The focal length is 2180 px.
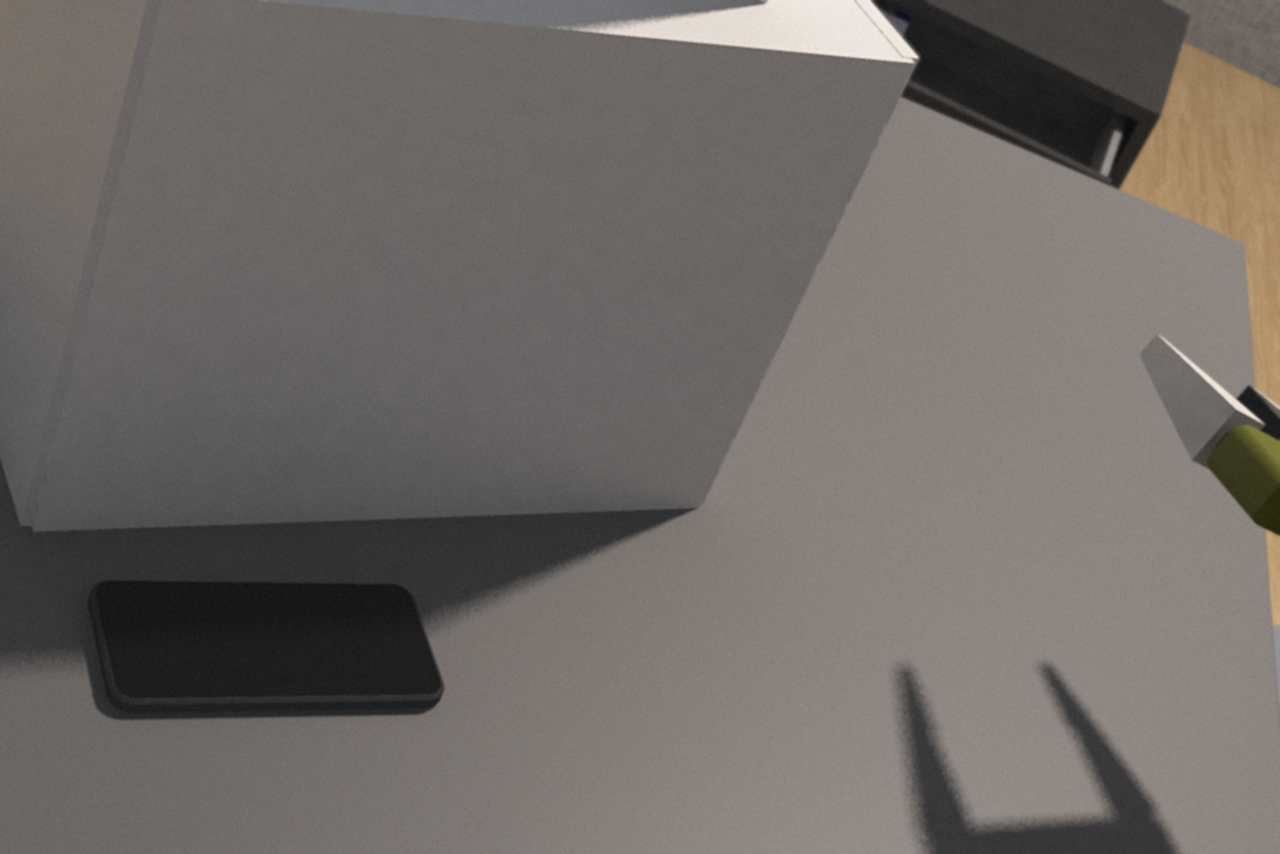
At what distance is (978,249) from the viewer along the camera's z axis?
142.6 cm

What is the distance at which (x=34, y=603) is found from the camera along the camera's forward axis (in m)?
0.902

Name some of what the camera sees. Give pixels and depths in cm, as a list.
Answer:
- phone [261, 646]: 91.6 cm

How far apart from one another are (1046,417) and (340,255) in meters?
0.543

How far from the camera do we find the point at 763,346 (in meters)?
1.043

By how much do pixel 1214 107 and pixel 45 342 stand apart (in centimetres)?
348.9

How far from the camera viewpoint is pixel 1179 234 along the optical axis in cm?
154.8

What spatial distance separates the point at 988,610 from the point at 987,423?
0.561 feet

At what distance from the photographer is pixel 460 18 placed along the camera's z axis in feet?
2.759

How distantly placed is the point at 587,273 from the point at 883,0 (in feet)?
5.300

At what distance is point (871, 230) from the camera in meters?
1.396

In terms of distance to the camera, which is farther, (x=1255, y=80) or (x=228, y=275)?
(x=1255, y=80)

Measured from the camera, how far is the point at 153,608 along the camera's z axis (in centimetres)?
91.2

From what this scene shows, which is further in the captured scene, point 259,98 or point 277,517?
point 277,517

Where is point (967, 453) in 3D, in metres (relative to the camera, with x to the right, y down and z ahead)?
(0.186, 0.015, 1.234)

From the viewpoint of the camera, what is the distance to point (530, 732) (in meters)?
0.944

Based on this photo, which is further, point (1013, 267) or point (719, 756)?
point (1013, 267)

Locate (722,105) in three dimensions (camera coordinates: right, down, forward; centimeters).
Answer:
(3.5, -13.7, 92.6)
